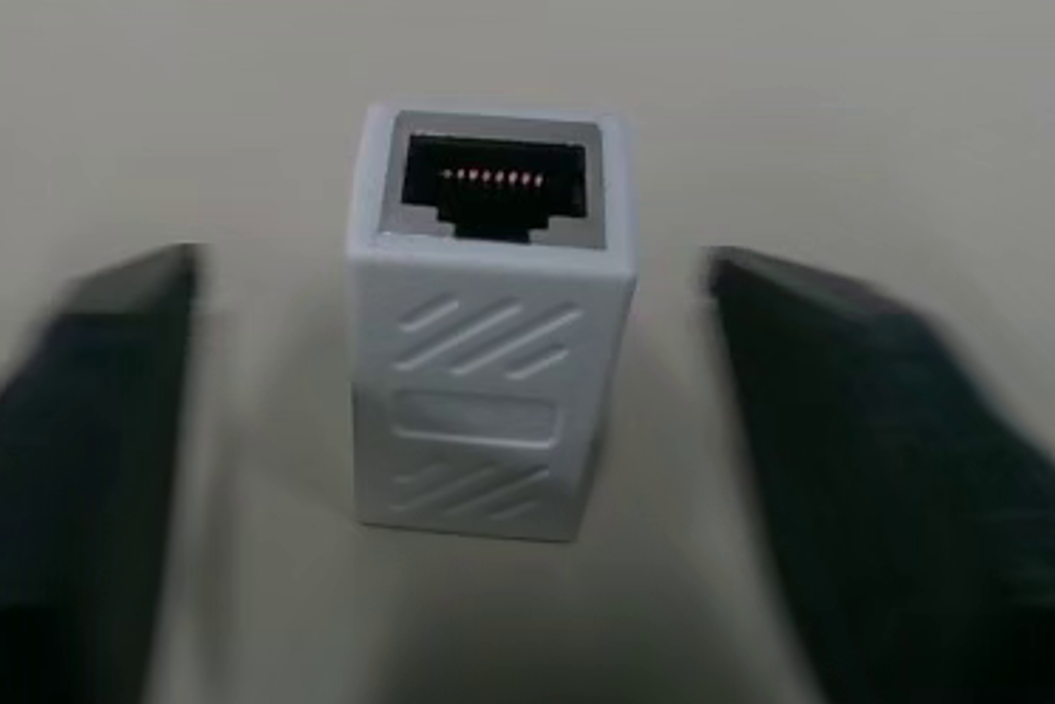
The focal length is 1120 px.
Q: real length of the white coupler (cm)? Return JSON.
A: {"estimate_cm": 4.0}
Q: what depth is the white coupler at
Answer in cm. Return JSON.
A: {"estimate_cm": 8.9}
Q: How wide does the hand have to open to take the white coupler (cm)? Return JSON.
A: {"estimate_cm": 2.1}
